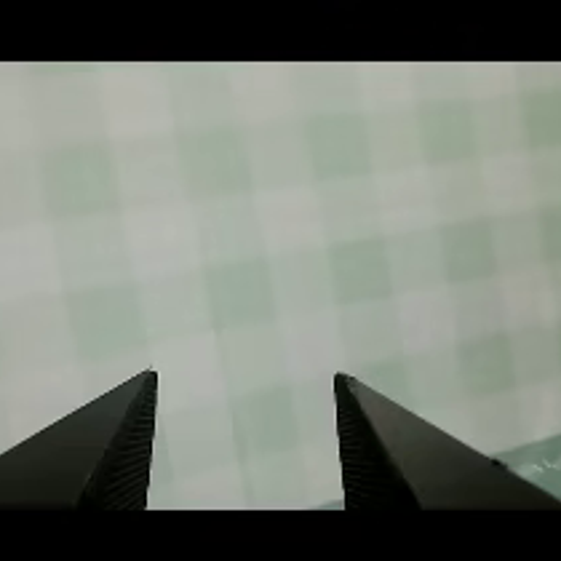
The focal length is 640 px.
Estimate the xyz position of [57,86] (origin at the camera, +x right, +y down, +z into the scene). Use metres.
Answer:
(-0.118, -0.102, 0.337)

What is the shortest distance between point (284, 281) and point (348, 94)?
0.12 meters

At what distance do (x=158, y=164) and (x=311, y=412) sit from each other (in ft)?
0.56

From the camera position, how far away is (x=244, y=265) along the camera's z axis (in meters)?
0.37

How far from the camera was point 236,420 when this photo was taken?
367 mm

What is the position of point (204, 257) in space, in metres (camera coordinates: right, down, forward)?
(-0.043, -0.013, 0.362)

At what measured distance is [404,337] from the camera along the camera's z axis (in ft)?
1.32

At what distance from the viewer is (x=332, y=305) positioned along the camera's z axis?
0.39 metres

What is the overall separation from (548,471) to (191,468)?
24.5 cm

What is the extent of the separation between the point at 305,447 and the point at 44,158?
0.22 meters

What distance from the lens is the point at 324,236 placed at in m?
0.39

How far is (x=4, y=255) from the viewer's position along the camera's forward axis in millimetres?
327

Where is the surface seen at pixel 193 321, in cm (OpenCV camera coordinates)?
(-4.9, 2.3, 35.9)

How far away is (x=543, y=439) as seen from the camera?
435 mm

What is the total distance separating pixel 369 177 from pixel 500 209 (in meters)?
0.10

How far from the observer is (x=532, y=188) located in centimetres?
43.5

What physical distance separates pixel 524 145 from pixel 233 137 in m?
0.20

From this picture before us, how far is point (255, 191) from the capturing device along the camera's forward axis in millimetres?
372
